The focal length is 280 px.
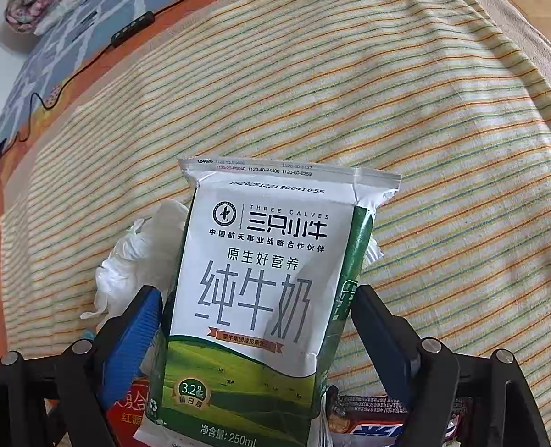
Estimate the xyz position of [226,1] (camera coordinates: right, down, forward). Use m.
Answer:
(-0.040, -0.195, 0.189)

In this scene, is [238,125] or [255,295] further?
[238,125]

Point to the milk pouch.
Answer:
(263, 303)

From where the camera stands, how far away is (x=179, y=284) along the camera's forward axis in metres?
0.10

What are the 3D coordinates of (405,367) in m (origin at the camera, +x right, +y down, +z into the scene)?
(0.037, 0.041, 0.066)

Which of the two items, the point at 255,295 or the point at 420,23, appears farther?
the point at 420,23

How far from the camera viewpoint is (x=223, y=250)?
96 millimetres

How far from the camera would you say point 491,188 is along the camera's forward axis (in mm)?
115

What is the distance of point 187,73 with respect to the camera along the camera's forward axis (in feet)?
0.60

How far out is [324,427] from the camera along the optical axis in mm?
84

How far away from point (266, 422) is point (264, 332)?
0.04 metres

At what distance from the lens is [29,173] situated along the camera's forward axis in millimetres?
236

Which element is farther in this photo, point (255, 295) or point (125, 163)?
point (125, 163)

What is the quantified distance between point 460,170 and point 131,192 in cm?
20.1

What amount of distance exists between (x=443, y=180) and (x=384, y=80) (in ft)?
0.22

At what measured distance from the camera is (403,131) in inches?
5.24

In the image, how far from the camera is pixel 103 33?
0.36 metres

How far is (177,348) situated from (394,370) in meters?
0.07
